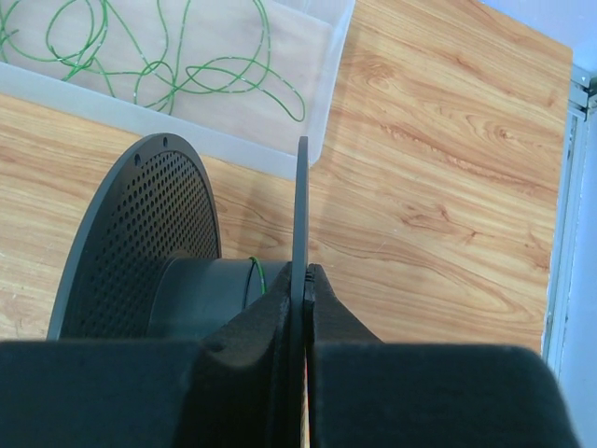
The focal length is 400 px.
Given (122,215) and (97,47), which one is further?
(97,47)

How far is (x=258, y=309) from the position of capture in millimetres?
99

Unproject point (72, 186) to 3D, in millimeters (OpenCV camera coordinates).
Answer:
(-174, -29, 318)

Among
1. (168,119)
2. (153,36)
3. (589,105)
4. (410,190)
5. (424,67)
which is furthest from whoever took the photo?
(589,105)

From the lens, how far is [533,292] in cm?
40.6

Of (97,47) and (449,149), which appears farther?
(449,149)

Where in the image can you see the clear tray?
(331, 51)

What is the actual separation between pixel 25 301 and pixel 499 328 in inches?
16.15

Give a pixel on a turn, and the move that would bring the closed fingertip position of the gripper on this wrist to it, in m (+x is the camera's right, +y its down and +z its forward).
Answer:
[256,270], offset (-0.021, 0.002, 0.032)

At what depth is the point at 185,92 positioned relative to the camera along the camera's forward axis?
1.139 ft

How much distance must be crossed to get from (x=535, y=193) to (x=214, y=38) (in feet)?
1.213

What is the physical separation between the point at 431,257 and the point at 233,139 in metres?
0.218

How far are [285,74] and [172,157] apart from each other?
0.229m

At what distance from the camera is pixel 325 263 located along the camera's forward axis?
356 millimetres

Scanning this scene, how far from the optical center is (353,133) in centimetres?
38.5

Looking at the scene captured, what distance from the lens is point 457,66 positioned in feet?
1.409

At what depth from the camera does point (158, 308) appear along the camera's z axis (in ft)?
0.536

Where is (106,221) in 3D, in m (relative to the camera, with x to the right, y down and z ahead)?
(-0.060, -0.001, 0.130)

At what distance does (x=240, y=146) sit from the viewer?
30.7 cm
